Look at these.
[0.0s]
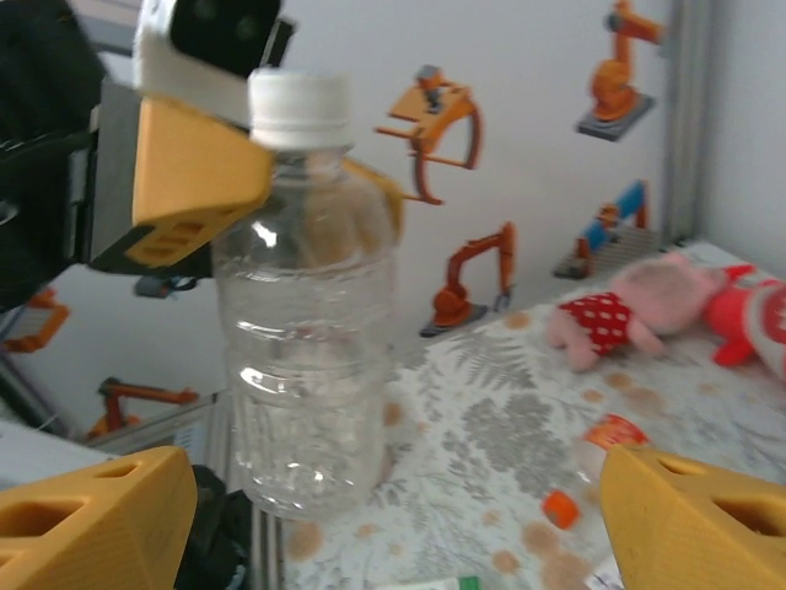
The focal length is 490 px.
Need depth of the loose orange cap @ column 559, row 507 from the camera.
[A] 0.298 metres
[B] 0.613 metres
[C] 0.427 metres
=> [C] 0.427 metres
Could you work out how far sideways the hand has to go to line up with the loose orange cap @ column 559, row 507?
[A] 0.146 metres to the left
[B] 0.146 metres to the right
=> [B] 0.146 metres to the right
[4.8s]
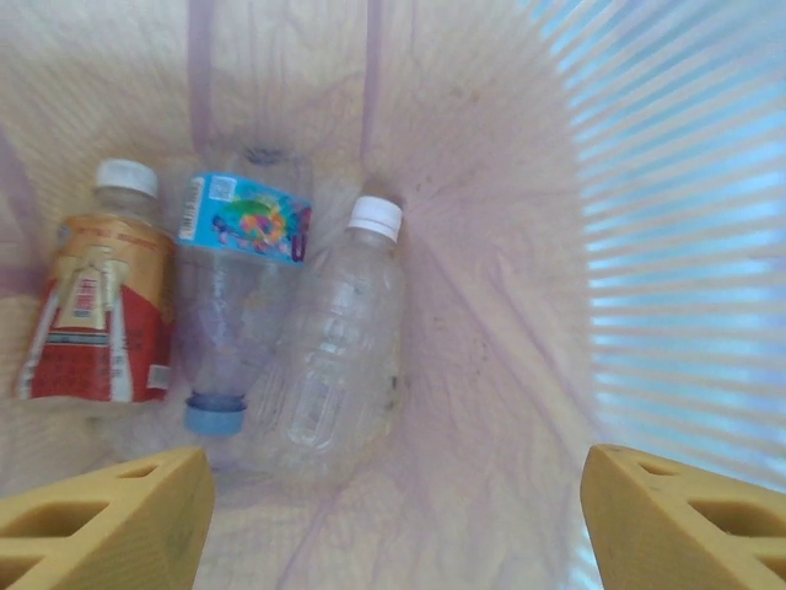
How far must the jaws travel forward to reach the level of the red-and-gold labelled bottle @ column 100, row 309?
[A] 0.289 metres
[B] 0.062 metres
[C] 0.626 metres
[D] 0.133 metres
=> [D] 0.133 metres
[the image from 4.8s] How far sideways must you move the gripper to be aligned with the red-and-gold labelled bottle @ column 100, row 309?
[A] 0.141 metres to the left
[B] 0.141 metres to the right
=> [A] 0.141 metres to the left
